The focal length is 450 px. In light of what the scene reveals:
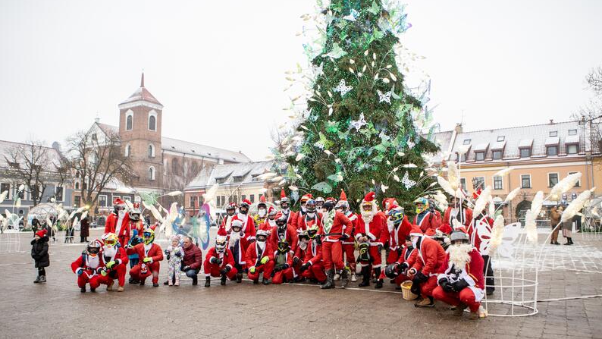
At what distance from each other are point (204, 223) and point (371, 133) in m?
5.29

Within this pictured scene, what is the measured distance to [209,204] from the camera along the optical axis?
11.0 meters

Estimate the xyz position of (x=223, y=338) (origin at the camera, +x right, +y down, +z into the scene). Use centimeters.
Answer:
(-93, 202, 535)

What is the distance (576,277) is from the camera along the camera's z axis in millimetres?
9872

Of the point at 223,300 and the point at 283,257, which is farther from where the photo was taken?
the point at 283,257

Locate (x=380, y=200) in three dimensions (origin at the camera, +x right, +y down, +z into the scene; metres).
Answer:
(2.05, 0.80, 11.64)

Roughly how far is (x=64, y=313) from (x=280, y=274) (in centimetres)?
424

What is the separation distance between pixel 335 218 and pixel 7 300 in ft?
20.4

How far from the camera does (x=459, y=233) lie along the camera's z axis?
21.2 ft

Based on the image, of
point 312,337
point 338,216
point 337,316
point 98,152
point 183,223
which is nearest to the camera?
point 312,337

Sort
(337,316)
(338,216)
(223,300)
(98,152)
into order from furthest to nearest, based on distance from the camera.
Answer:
(98,152) → (338,216) → (223,300) → (337,316)

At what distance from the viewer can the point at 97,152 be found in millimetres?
50278

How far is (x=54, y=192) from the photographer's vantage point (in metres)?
59.7

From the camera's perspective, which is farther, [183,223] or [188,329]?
[183,223]

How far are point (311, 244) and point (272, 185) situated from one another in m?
6.55

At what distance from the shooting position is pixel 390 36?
41.8ft

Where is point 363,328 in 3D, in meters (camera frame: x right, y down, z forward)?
(0.80, 2.04, 5.75)

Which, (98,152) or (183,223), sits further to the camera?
(98,152)

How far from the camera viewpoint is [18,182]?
4910 centimetres

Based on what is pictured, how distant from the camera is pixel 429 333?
5.53m

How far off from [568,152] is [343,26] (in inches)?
1593

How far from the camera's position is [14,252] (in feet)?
60.4

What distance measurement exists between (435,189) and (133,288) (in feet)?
25.6
